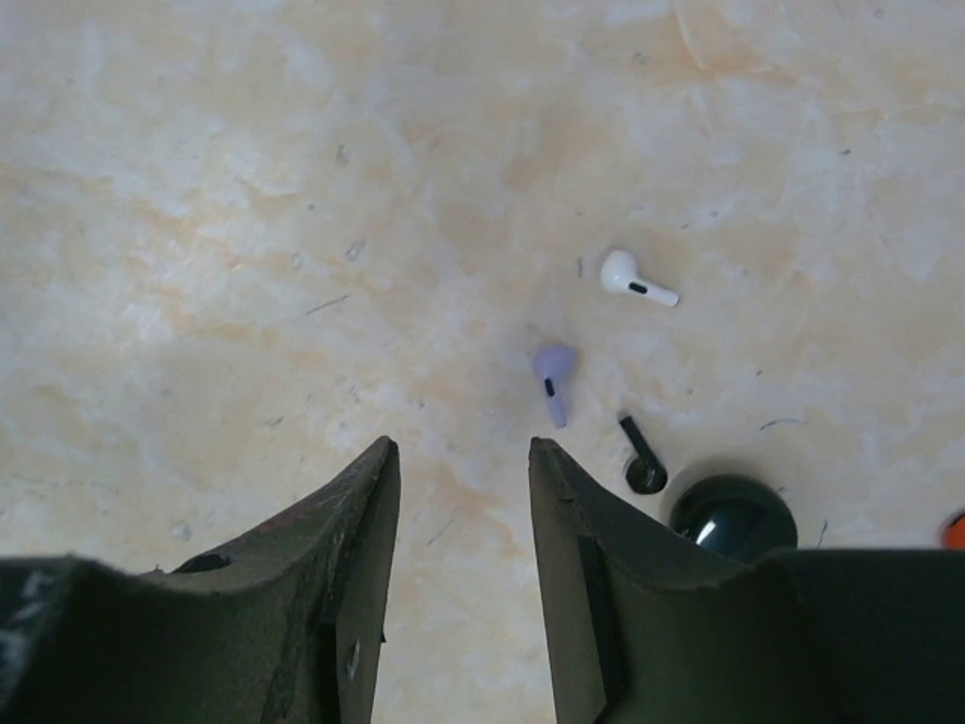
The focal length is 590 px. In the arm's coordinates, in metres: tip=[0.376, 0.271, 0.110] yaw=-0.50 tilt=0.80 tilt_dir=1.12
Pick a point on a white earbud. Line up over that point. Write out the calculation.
White earbud: pixel (618, 272)
Spot straight below the gripper: (480, 398)
Error right in the picture ≈ 0.053 m
Error up in the picture ≈ 0.052 m
Picture right, in the arm's axes = (cos(yaw), sin(yaw)) = (cos(-0.50), sin(-0.50)) = (0.878, -0.479)
Picture up, in the arm's axes = (-sin(yaw), cos(yaw)) = (0.479, 0.878)
Move = error right × picture right + error up × picture up = 0.053 × (0.878, -0.479) + 0.052 × (0.479, 0.878) = (0.071, 0.020) m
Goal = tip + move = (0.376, 0.271) + (0.071, 0.020) = (0.447, 0.291) m
Length of the move = √(0.071² + 0.020²) = 0.074 m
Already lined up (within 0.02 m)? 0.074 ≥ 0.02, so no
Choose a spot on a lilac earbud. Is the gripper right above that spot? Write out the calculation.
Lilac earbud: pixel (554, 362)
Spot straight below the gripper: (480, 398)
Error right in the picture ≈ 0.030 m
Error up in the picture ≈ 0.016 m
Picture right, in the arm's axes = (cos(yaw), sin(yaw)) = (cos(-0.50), sin(-0.50)) = (0.878, -0.479)
Picture up, in the arm's axes = (-sin(yaw), cos(yaw)) = (0.479, 0.878)
Move = error right × picture right + error up × picture up = 0.030 × (0.878, -0.479) + 0.016 × (0.479, 0.878) = (0.034, 0.000) m
Goal = tip + move = (0.376, 0.271) + (0.034, 0.000) = (0.410, 0.271) m
Length of the move = √(0.034² + 0.000²) = 0.034 m
Lined up (within 0.02 m)? 0.034 ≥ 0.02, so no
